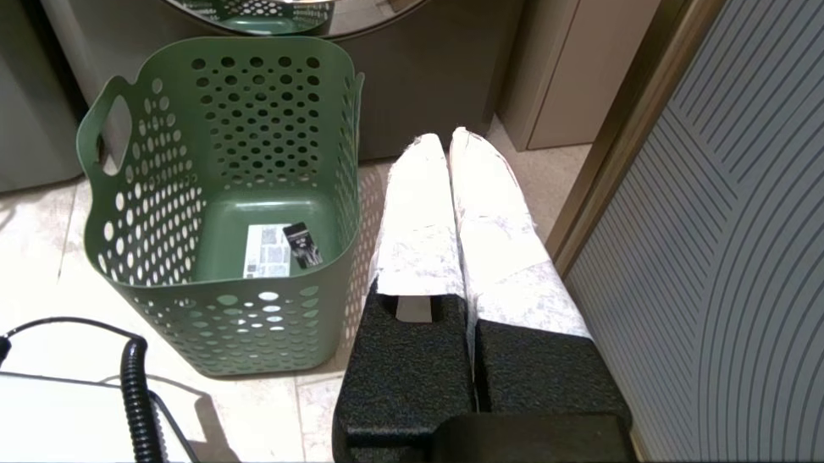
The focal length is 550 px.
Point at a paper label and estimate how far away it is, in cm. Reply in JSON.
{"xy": [268, 250], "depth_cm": 87.2}
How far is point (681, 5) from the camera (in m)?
0.379
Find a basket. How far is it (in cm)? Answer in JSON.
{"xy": [222, 205], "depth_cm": 90.9}
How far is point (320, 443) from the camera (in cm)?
68.4
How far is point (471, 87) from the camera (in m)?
0.939
